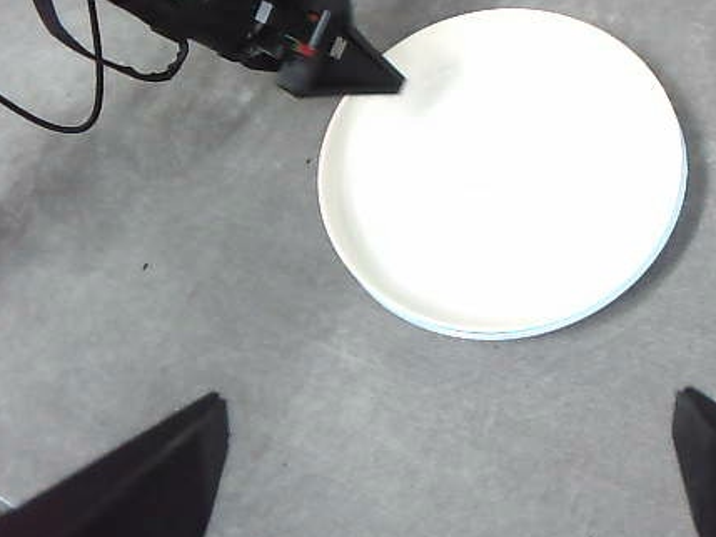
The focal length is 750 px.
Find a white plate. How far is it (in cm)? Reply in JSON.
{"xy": [498, 199], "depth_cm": 43.8}
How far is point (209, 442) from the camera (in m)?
0.113
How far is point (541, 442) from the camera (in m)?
0.374
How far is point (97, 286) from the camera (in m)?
0.479
